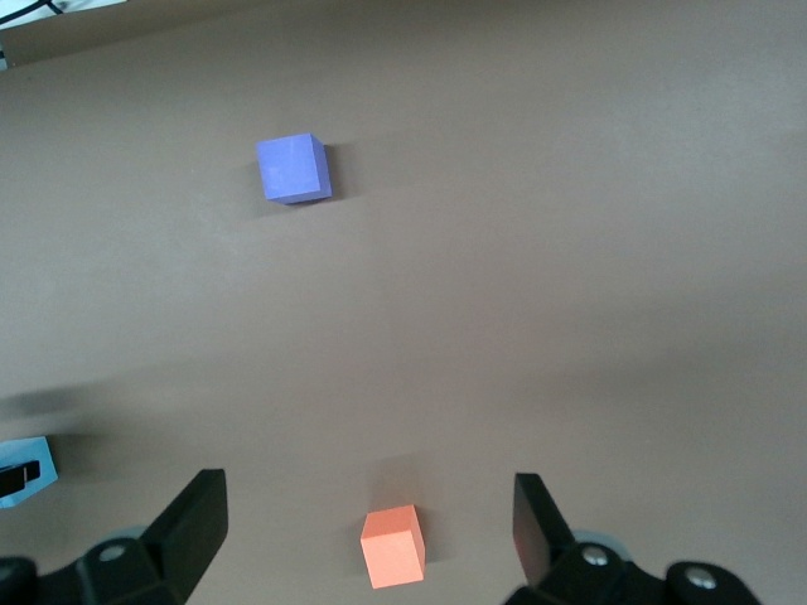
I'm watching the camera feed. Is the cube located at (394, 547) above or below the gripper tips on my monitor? below
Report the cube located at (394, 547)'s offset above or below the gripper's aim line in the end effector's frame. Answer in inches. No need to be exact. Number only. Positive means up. -10
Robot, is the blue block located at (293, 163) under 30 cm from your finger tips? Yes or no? no
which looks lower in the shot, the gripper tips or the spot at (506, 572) the spot at (506, 572)
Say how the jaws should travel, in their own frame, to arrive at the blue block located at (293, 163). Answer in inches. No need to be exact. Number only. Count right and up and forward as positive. [-4, 7, 14]
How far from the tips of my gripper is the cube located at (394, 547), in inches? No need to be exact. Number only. 18
